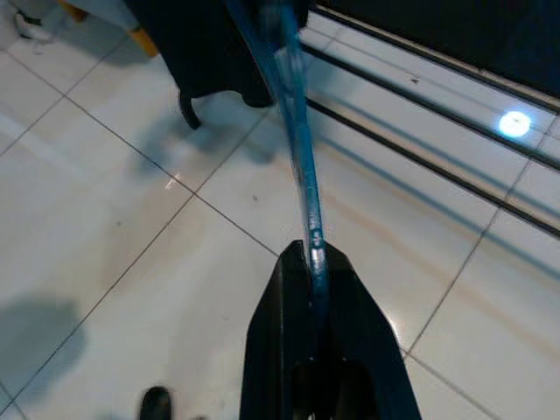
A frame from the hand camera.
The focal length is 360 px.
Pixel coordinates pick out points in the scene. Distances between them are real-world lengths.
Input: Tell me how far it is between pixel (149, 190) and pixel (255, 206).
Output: approximately 26.5 centimetres
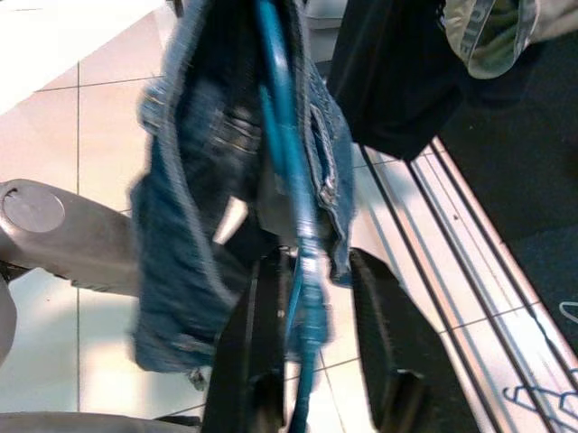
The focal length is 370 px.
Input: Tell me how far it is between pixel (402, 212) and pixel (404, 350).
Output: approximately 108.5 centimetres
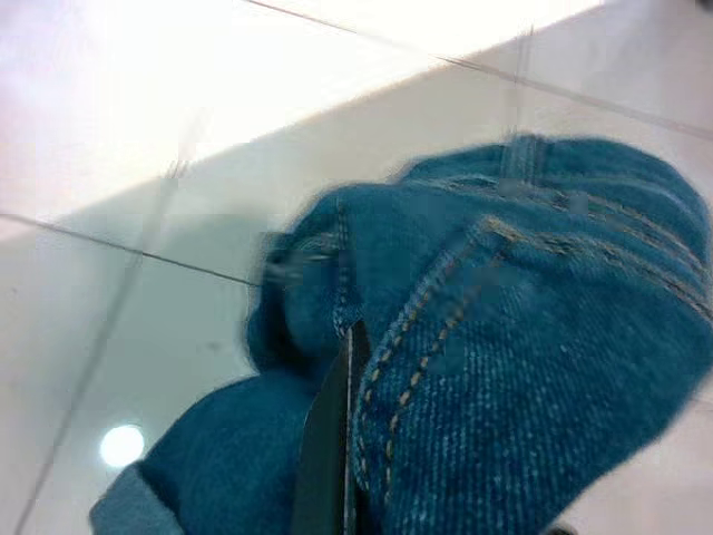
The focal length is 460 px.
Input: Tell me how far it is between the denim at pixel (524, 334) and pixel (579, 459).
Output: approximately 2.0 centimetres
